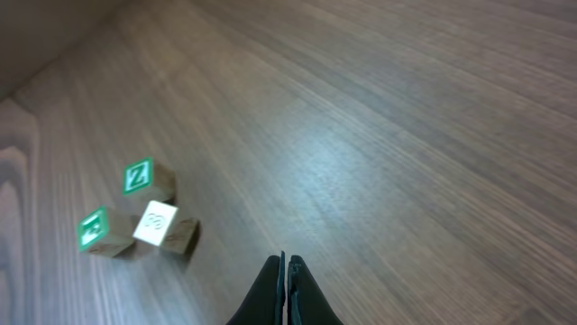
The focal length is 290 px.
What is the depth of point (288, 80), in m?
0.281
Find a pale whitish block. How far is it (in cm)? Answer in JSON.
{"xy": [165, 228], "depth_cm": 21.4}
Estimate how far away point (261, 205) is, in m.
0.231
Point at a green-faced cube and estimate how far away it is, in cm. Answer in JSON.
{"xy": [149, 181], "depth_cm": 24.1}
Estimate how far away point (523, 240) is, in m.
0.164
